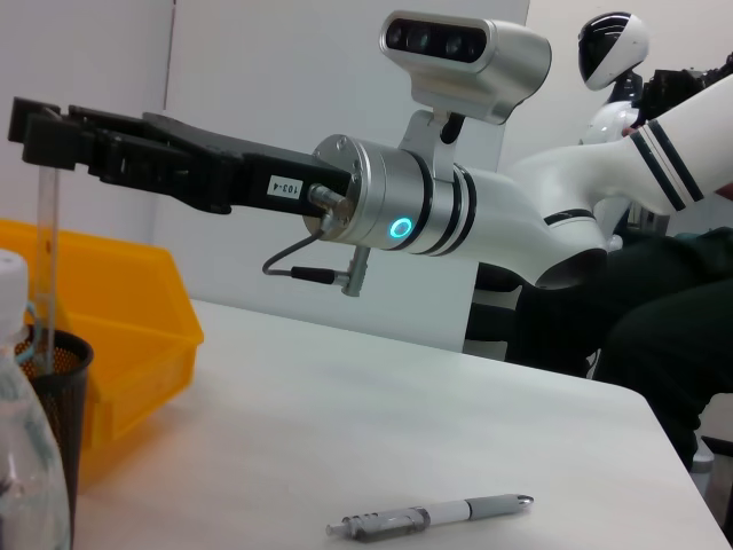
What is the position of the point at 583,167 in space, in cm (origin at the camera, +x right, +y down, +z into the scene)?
(14.9, -7.3, 46.3)

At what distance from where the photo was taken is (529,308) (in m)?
1.240

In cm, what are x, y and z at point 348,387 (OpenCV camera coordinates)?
(-0.9, 10.1, 63.6)

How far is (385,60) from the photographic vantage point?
780 mm

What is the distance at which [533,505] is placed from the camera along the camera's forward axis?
470 mm

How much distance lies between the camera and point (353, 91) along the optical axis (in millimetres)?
793

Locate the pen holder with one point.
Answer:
(60, 372)

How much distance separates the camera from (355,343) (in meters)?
0.780

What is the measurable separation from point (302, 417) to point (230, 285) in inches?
13.41

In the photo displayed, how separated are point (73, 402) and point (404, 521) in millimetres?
200

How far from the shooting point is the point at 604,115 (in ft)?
6.149

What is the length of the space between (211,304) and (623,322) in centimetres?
58.9

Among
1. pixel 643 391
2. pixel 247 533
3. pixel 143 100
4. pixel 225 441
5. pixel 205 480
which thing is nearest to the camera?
pixel 247 533

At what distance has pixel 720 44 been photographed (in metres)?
2.407

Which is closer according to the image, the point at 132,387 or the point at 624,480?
the point at 132,387

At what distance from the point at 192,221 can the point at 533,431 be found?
0.477 meters

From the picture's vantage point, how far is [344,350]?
74.9 centimetres

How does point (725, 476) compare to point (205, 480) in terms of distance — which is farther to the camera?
point (725, 476)
